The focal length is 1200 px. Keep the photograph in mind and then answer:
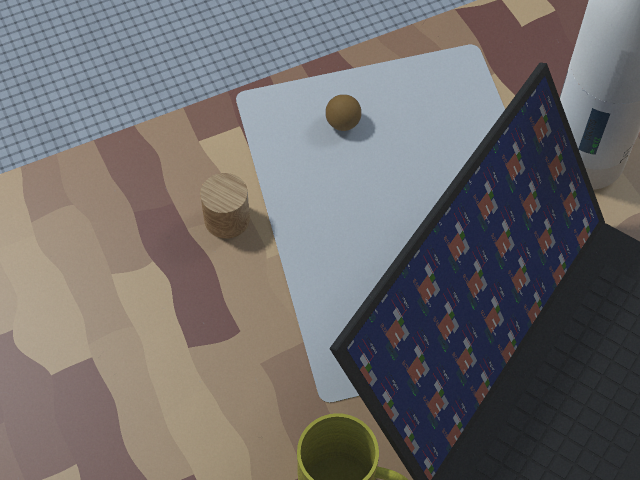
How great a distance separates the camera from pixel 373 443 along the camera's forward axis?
1030 mm

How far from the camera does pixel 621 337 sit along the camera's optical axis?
1184 mm

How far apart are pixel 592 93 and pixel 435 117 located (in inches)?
8.75

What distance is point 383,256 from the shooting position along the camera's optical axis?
4.073 ft

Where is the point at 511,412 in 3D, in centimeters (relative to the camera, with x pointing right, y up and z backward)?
(18.3, -16.5, -114.5)

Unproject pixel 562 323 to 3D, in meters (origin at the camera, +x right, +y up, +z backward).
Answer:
(0.242, -0.083, -1.192)

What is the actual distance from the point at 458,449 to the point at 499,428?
0.149 ft

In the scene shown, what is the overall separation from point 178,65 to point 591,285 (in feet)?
4.02

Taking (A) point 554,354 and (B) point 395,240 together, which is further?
(B) point 395,240

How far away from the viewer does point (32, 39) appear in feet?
7.46

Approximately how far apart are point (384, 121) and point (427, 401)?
0.38m

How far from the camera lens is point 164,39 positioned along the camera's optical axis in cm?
227.7

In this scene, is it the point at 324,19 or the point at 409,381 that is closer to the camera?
the point at 409,381

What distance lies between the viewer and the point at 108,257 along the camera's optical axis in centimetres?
124.1

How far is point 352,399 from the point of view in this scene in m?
1.16

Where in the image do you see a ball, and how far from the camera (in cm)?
(343, 112), 128.8 cm

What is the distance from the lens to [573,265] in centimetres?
122.1

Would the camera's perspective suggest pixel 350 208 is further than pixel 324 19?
No
